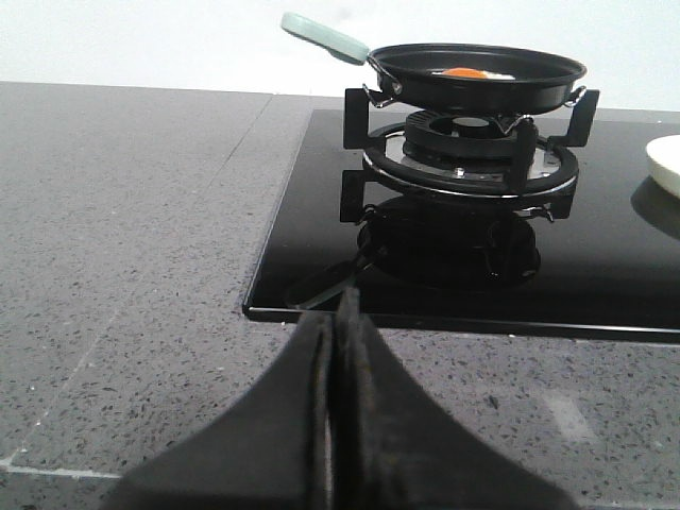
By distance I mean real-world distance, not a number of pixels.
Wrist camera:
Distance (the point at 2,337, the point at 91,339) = 3.8 cm
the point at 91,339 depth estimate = 22.9 cm
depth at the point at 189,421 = 18.9 cm
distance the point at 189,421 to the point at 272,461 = 14.2 cm
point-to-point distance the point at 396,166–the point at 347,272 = 15.1 cm
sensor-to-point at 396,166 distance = 41.0 cm
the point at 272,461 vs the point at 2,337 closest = the point at 272,461
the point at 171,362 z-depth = 21.7 cm
